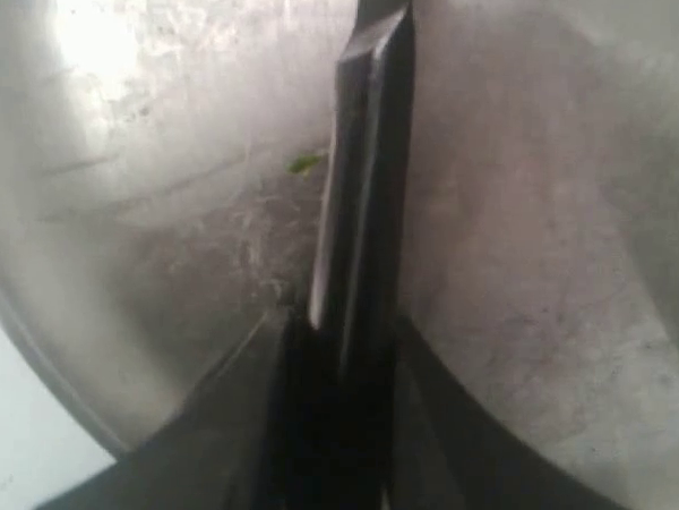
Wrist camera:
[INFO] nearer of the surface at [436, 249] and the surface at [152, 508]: The surface at [152, 508].
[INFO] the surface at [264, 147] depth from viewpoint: 4.8 inches.
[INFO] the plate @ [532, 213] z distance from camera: 4.9 inches.
